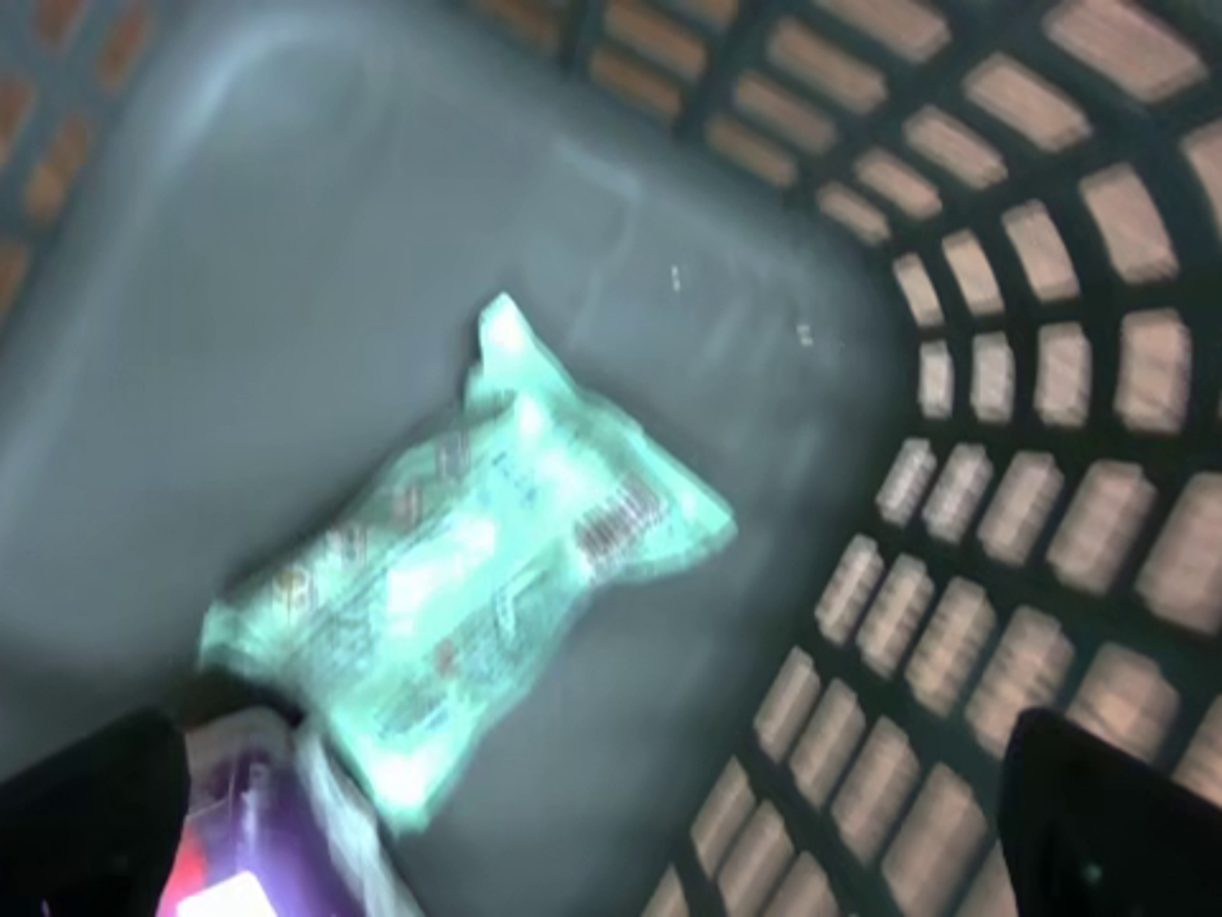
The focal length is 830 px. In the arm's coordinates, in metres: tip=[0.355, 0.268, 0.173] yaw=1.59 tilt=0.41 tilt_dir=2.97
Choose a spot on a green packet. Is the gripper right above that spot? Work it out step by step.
Green packet: pixel (408, 620)
Going straight down, the gripper lands at: (536, 553)
Gap right in the image ≈ -0.035 m
Gap up in the image ≈ -0.018 m
Image right, in the arm's axes = (cos(yaw), sin(yaw)) = (cos(1.59), sin(1.59)) = (-0.019, 1.000)
Image up, in the arm's axes = (-sin(yaw), cos(yaw)) = (-1.000, -0.019)
Move = gap right × image right + gap up × image up = -0.035 × (-0.019, 1.000) + (-0.018) × (-1.000, -0.019) = (0.019, -0.035) m
Goal = tip + move = (0.355, 0.268) + (0.019, -0.035) = (0.374, 0.233) m
Distance to move = √(0.019² + (-0.035)²) = 0.040 m
Lined up (within 0.02 m)? 0.040 ≥ 0.02, so no
